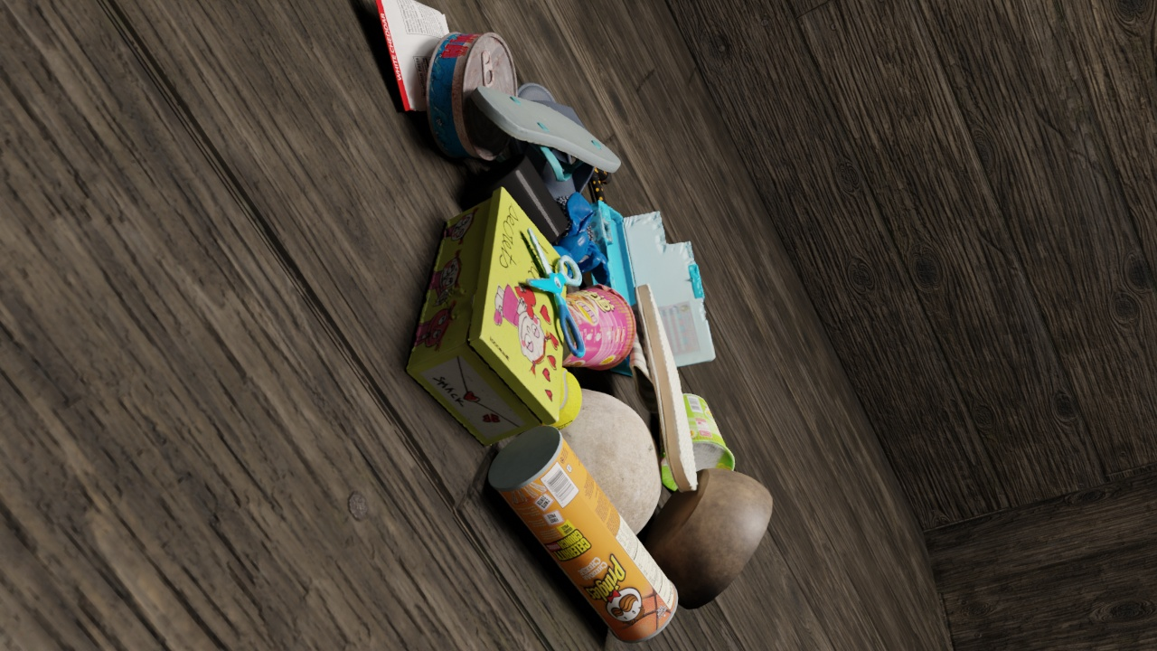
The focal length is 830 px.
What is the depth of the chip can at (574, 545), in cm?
75.9
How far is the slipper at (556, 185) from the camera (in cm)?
105.1
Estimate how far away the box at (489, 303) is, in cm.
77.0
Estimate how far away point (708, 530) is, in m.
0.89
